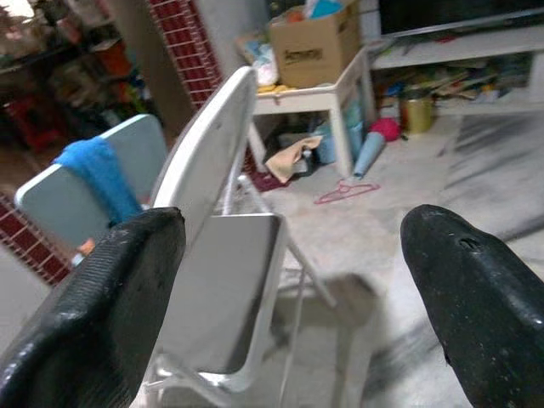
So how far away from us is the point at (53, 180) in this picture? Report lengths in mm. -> 674 millimeters
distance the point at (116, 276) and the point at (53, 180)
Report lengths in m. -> 0.736 meters
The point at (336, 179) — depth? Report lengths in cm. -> 138.3 centimeters
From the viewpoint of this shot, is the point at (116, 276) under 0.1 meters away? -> Yes
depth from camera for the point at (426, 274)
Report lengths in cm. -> 8.5 centimeters
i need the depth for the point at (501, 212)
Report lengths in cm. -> 102.0 centimeters
